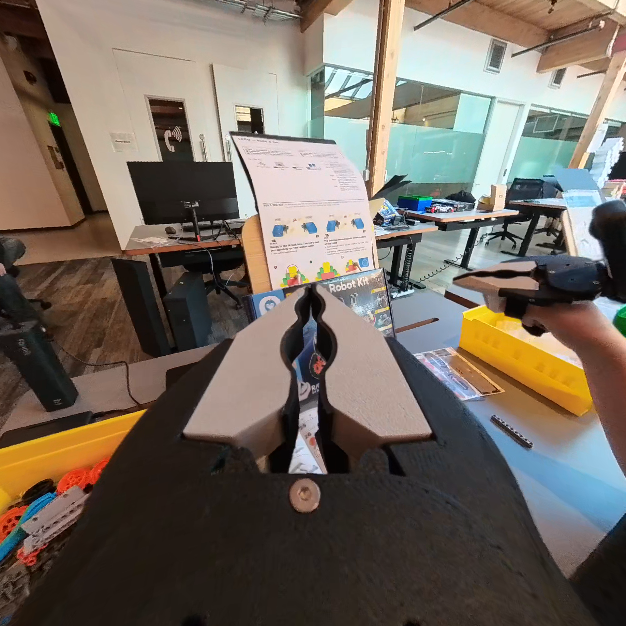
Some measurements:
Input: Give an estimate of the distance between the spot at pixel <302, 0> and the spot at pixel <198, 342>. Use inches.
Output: 187 inches
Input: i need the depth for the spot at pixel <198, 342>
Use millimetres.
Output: 1779 millimetres
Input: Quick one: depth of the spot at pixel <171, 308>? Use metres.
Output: 1.61 metres
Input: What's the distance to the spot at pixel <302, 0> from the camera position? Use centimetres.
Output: 351 centimetres
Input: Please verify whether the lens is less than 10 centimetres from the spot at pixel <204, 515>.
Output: yes
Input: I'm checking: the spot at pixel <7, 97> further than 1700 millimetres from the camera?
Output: yes
